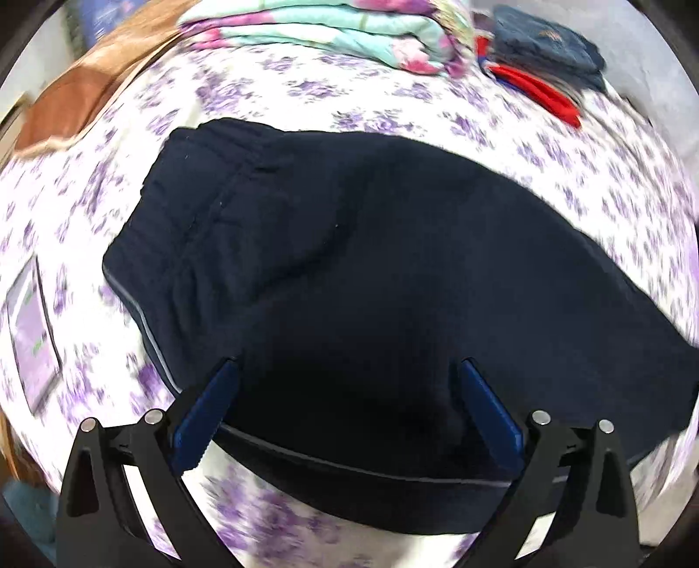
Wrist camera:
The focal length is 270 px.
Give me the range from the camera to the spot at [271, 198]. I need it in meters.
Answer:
approximately 0.131 m
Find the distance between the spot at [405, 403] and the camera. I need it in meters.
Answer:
approximately 0.121 m
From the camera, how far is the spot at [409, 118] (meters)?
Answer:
approximately 0.213 m
